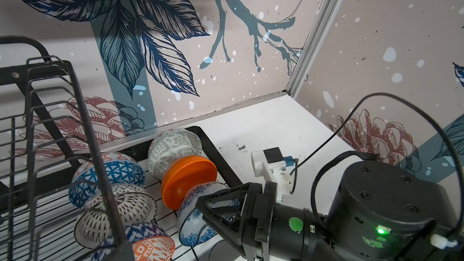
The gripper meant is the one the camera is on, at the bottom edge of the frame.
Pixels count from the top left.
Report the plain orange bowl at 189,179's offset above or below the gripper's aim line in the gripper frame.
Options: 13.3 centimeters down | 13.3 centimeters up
13.3 centimeters down
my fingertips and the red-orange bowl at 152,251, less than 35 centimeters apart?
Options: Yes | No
Yes
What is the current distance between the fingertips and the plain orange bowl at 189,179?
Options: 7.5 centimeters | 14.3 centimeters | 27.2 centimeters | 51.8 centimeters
27.2 centimeters
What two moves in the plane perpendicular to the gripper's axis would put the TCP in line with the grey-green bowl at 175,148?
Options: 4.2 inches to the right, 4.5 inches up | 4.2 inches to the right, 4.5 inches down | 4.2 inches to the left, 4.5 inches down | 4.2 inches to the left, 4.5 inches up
4.2 inches to the left, 4.5 inches down
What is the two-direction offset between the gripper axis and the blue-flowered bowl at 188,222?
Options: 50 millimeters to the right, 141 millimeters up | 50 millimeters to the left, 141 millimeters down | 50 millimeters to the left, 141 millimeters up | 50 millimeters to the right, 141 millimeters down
50 millimeters to the left, 141 millimeters down
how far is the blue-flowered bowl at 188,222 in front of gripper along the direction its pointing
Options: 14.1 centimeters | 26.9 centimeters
14.1 centimeters
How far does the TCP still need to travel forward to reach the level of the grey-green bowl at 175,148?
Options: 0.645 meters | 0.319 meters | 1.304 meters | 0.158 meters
0.319 meters
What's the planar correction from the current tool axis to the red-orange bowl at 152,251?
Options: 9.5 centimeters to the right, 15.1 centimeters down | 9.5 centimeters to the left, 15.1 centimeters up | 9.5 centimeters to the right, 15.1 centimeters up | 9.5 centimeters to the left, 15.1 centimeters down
9.5 centimeters to the left, 15.1 centimeters down
